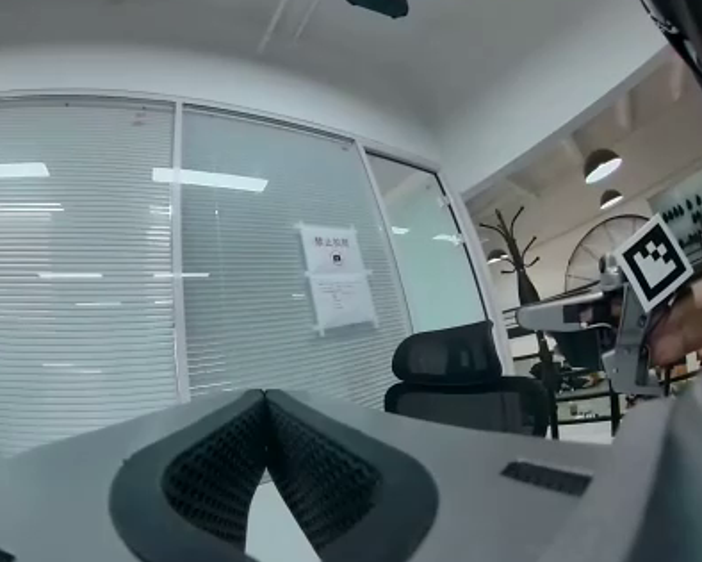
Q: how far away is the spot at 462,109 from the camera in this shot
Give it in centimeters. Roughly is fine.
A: 213 cm.
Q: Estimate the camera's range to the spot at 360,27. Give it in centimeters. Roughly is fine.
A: Roughly 181 cm.
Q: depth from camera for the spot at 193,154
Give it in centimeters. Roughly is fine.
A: Around 92 cm.
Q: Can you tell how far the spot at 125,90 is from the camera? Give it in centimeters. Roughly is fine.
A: Estimated at 75 cm.
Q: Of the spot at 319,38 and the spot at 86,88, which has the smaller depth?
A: The spot at 86,88 is closer.
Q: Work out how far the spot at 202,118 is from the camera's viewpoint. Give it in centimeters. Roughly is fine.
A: About 99 cm.
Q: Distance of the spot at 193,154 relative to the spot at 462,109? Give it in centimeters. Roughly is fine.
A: Around 226 cm, point to point.
